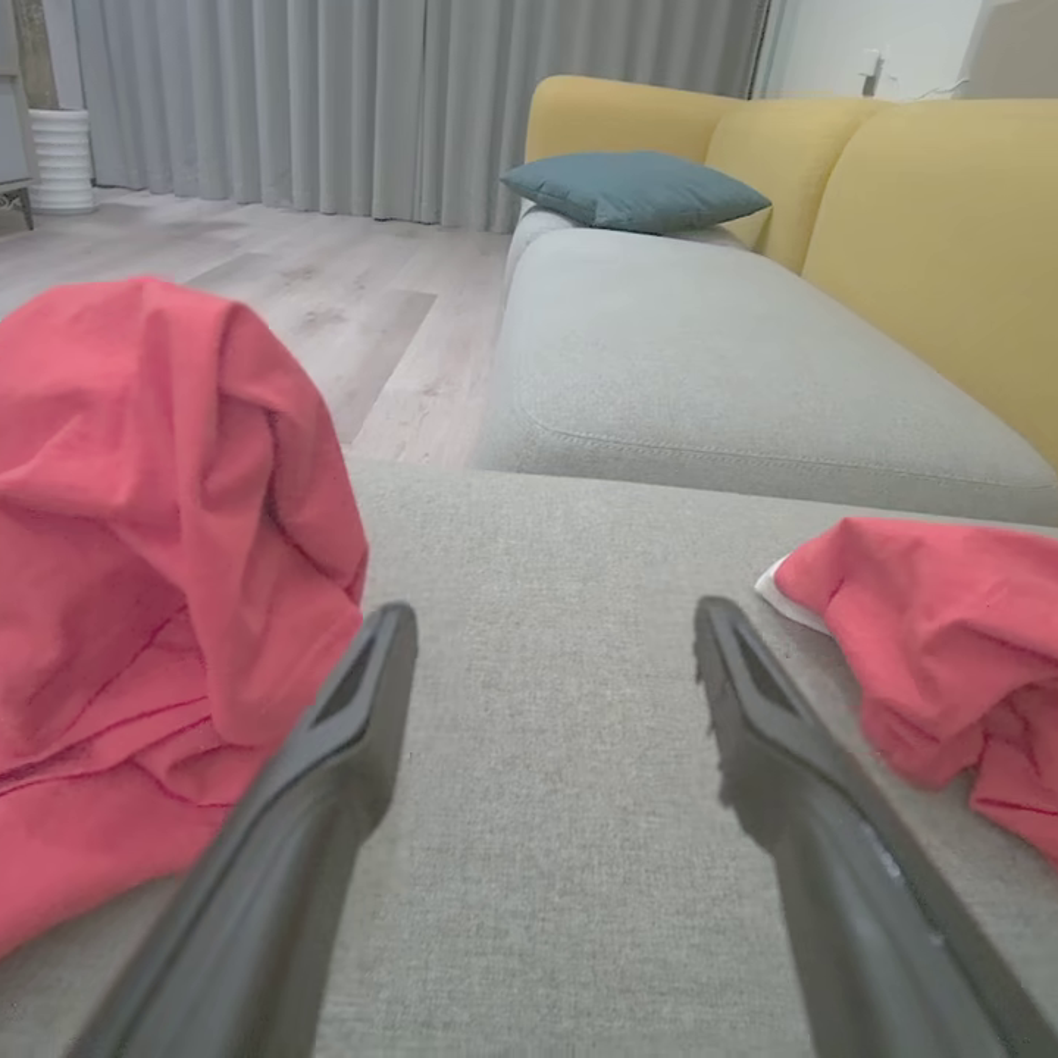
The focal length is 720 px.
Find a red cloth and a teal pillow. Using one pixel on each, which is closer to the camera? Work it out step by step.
Red cloth: pixel (122, 453), depth ≈ 18.6 cm
Teal pillow: pixel (645, 193), depth ≈ 155.5 cm
Depths: 18.6 < 155.5
Answer: red cloth
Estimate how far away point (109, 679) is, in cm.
20.3
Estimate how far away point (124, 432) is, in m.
0.186
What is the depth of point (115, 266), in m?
2.125
